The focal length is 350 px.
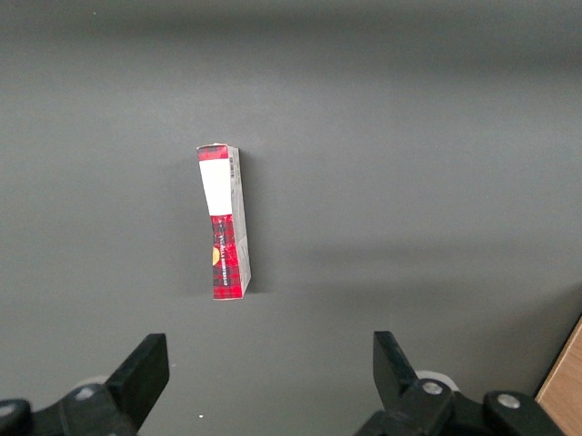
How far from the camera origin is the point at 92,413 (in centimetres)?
8.8

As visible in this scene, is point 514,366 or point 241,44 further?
point 514,366

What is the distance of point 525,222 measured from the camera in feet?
1.760

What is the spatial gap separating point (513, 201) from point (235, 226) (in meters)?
0.416

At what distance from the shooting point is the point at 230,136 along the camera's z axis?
0.514 meters

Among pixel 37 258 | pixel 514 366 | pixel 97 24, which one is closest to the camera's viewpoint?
pixel 97 24

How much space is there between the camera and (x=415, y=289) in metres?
0.560

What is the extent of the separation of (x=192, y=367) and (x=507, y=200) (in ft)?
1.864

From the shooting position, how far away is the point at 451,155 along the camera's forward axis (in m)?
0.515

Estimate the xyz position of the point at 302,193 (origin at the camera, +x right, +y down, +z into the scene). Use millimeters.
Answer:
(13, -44, 527)

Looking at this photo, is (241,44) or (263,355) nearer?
(241,44)

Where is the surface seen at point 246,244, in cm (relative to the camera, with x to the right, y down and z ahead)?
(-7.1, 3.3, 53.5)

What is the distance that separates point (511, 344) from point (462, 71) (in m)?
0.444

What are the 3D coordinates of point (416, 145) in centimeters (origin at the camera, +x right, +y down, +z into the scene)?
(18.0, -11.2, 51.2)

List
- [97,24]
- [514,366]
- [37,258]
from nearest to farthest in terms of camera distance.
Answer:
1. [97,24]
2. [37,258]
3. [514,366]

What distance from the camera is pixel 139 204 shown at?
53.0 cm

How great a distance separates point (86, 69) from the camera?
1.613 feet

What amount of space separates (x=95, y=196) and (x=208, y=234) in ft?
0.576

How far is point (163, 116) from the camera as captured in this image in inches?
19.87

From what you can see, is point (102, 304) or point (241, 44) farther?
point (102, 304)

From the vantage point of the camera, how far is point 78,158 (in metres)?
0.516

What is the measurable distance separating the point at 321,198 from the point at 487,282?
0.974 feet

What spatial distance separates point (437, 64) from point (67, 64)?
1.697 feet
